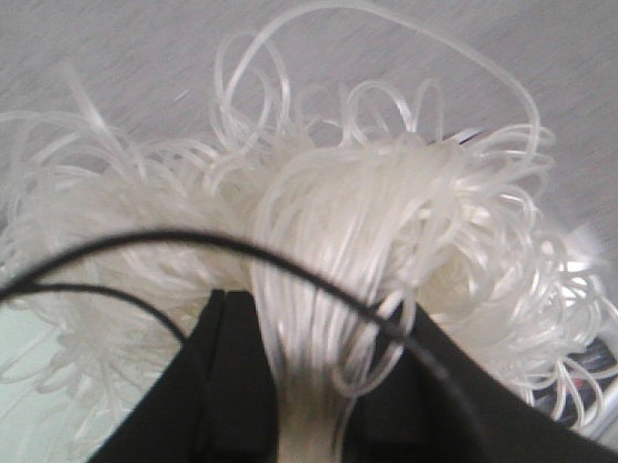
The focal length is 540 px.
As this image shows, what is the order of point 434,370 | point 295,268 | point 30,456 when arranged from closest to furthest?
point 434,370
point 295,268
point 30,456

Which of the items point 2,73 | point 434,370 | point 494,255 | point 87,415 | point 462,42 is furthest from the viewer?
point 462,42

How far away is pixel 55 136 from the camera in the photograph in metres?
0.316

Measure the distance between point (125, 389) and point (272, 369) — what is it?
0.079 metres

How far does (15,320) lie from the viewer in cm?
26.8

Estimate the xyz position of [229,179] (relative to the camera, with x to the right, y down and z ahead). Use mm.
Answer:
(-21, -14, 141)

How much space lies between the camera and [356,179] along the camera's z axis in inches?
4.50

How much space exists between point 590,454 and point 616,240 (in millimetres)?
430

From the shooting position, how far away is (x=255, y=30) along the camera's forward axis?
0.394 m

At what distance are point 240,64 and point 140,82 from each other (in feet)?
0.227

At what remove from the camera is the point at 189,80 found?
1.182ft

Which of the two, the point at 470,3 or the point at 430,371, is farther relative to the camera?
the point at 470,3

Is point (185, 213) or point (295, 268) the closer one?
point (295, 268)

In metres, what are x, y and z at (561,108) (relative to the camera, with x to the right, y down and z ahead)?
(0.223, -0.109, 0.479)

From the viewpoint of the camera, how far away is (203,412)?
77 millimetres

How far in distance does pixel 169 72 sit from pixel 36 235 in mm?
226

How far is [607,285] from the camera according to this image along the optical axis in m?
0.418

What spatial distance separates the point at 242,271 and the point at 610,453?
7.4 cm

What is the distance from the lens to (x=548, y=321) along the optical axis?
5.38 inches

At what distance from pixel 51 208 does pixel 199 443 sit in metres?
0.109

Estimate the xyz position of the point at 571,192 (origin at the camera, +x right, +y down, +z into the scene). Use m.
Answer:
(0.213, -0.032, 0.443)

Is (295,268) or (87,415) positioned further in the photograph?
(87,415)

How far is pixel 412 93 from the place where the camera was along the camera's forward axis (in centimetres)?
42.6
